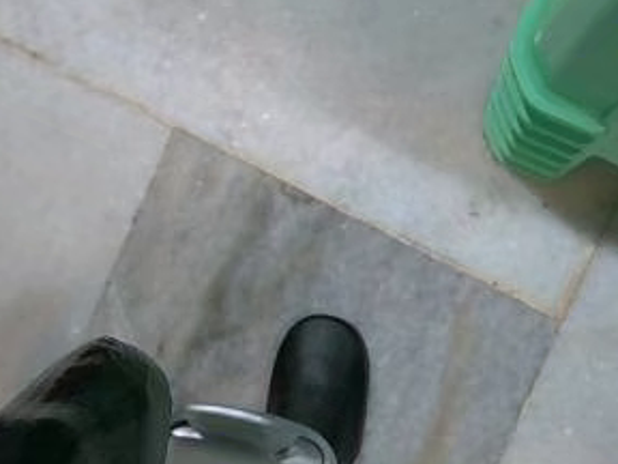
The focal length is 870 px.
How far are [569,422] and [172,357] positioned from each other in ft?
0.97

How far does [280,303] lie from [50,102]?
225 mm

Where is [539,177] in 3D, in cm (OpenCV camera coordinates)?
(16.4, -3.8, 62.0)

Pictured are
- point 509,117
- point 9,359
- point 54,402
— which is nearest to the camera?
point 54,402

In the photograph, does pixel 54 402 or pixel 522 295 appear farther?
pixel 522 295

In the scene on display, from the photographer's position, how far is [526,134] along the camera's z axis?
53.5 cm

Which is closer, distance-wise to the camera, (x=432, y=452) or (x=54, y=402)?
(x=54, y=402)

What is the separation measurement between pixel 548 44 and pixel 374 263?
240 millimetres

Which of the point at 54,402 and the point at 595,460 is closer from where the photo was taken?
the point at 54,402

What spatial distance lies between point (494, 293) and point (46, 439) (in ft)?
1.90

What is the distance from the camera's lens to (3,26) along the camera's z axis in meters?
0.69

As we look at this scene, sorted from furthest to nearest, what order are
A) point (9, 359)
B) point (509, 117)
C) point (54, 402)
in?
point (9, 359) → point (509, 117) → point (54, 402)

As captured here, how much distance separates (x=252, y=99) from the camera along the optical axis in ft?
2.17

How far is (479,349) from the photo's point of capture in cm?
62.8

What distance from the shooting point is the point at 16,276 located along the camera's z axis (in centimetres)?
67.0

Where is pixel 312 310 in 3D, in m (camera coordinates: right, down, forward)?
(0.003, 0.058, 0.644)

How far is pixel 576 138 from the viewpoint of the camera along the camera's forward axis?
49.7cm

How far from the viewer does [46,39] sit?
681 millimetres

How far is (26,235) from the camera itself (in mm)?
672

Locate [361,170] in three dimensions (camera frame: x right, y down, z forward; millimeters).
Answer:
(39, -43, 647)

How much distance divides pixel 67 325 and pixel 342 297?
20.5cm

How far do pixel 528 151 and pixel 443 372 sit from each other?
173mm

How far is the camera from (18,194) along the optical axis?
26.56 inches
